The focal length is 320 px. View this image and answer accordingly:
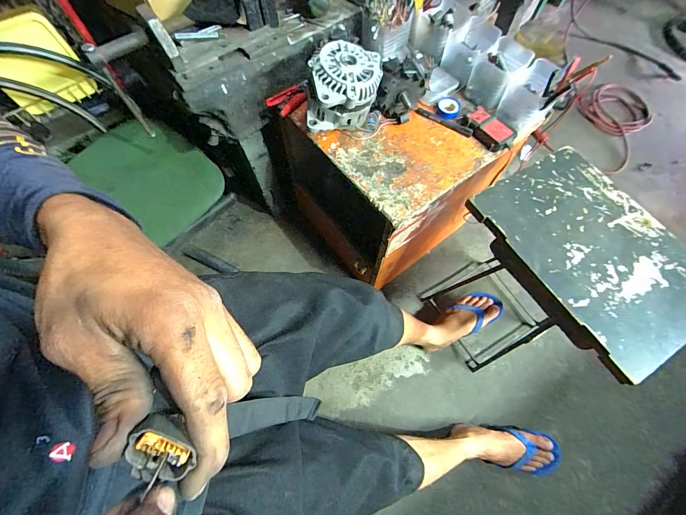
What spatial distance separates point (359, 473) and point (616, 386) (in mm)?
939

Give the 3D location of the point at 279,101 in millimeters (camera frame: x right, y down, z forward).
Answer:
(-150, -366, 749)

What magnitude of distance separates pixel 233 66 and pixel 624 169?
155.1 cm

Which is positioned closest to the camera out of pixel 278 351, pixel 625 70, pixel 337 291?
pixel 278 351

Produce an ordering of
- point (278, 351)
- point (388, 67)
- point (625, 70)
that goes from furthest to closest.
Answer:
point (625, 70), point (388, 67), point (278, 351)

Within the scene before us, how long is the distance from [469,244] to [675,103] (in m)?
1.278

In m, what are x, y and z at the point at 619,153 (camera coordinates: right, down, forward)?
(1.186, -0.447, 1.368)

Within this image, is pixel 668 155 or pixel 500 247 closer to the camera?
pixel 500 247

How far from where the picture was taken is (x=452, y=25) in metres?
0.717

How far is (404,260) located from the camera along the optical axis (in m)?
0.979

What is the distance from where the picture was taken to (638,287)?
0.541 m

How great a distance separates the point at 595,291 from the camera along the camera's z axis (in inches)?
21.13

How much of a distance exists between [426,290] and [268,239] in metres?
0.590

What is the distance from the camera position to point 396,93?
0.680 meters

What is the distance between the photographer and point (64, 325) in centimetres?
14.7

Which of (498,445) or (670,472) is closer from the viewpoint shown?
(498,445)

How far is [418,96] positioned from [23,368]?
0.753 m

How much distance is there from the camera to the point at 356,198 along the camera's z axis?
3.350 feet

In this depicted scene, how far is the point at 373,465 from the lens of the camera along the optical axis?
487 mm

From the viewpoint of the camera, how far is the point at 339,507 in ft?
1.405

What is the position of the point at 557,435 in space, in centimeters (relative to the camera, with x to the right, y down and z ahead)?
(61.6, 51.0, 91.6)

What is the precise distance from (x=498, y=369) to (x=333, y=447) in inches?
27.87

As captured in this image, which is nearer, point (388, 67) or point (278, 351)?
point (278, 351)
